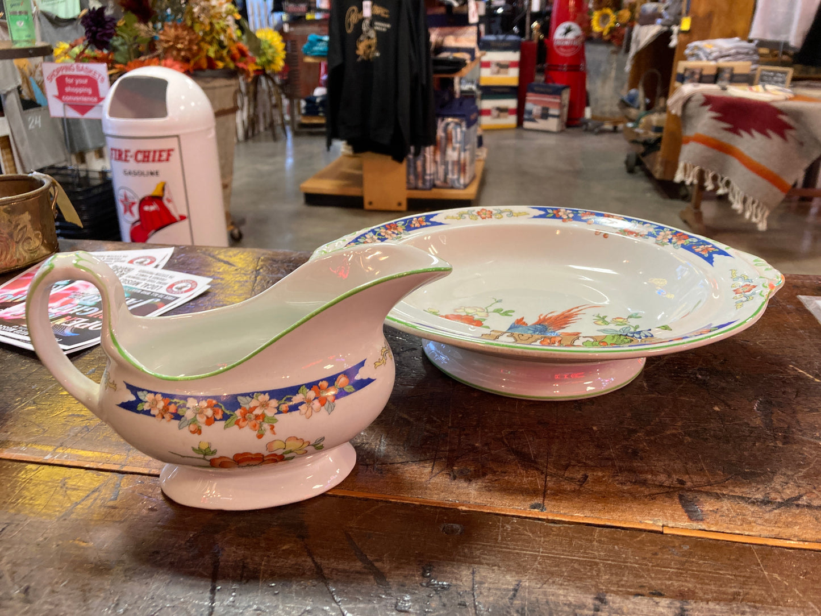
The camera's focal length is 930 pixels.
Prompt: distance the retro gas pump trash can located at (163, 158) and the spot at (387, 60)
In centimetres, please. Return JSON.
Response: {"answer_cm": 146.3}

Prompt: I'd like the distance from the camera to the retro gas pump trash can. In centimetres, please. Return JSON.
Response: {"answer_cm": 280.7}

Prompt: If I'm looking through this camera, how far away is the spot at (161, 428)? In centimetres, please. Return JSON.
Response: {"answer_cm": 96.0}

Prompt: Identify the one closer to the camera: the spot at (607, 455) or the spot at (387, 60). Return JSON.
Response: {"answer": "spot at (607, 455)"}

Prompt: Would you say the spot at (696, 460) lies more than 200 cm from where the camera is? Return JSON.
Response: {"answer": false}

